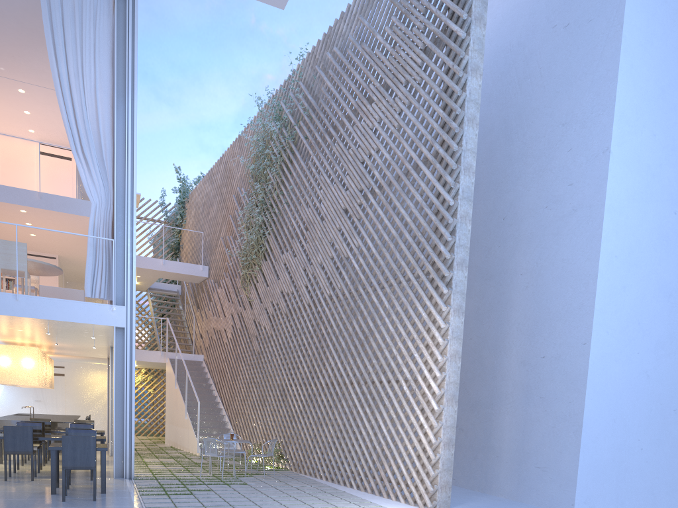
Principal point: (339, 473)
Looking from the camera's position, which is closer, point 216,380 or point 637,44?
point 637,44

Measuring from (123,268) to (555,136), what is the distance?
3464 mm

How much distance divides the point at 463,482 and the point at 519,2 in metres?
3.96

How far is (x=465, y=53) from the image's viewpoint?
3.54 m

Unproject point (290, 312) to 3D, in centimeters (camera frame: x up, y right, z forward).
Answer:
(173, -52, 587)

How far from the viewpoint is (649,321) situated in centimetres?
396

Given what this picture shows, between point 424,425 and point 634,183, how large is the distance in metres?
2.19

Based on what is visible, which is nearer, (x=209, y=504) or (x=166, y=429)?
(x=209, y=504)

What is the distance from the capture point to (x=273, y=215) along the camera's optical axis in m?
6.02

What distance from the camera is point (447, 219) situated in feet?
11.7

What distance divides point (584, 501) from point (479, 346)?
67.5 inches

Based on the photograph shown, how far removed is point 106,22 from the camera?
164 inches

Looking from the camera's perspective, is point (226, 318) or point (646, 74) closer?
point (646, 74)

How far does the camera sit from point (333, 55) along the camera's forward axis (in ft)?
16.3

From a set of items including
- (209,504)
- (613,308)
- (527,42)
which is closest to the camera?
(209,504)

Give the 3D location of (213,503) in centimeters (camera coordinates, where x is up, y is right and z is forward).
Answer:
(-20, -83, 359)

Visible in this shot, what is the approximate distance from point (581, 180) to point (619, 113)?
0.42 meters

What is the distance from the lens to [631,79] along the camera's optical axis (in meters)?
3.61

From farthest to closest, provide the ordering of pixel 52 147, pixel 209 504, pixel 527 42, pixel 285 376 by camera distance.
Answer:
pixel 52 147 > pixel 285 376 > pixel 527 42 > pixel 209 504

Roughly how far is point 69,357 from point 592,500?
7396 mm

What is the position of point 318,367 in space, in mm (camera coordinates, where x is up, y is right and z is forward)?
(1006, -199, 5197)

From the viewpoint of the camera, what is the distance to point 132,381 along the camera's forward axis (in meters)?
4.44

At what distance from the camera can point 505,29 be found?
4.55 metres
